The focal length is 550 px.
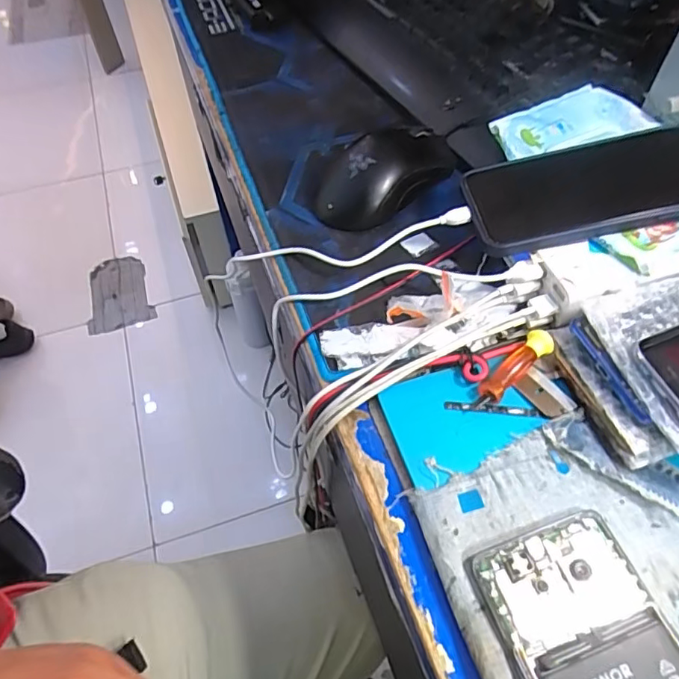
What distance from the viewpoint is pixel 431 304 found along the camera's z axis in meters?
0.373

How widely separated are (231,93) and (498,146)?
283mm

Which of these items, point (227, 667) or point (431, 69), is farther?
point (431, 69)

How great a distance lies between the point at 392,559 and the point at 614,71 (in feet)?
1.525

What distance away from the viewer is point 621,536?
280 mm

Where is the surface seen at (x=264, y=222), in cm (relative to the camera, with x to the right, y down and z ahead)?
(-6.1, -9.5, 44.3)

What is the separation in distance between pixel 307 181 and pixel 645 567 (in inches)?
13.88

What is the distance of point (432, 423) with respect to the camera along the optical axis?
1.056 feet

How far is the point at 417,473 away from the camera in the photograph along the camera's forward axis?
0.301 meters

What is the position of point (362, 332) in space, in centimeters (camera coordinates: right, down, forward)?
(1.5, -0.5, 36.6)

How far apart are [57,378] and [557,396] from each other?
1.364m

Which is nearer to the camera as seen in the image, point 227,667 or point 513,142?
point 513,142

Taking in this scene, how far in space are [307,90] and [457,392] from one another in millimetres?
362

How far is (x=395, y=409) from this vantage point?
32.7 centimetres

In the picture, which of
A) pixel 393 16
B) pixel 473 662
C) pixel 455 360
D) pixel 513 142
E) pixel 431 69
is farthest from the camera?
pixel 393 16

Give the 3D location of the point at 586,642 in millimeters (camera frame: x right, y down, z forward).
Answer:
(110, 135, 247)

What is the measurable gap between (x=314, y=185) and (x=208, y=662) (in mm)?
406

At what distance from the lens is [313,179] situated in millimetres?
451

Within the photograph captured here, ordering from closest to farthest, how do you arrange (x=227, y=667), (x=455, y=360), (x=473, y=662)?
(x=473, y=662) → (x=455, y=360) → (x=227, y=667)

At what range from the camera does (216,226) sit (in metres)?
1.202

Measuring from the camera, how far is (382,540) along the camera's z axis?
29.5cm

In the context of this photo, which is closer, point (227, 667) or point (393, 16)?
point (227, 667)

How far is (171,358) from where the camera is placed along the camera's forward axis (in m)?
1.482
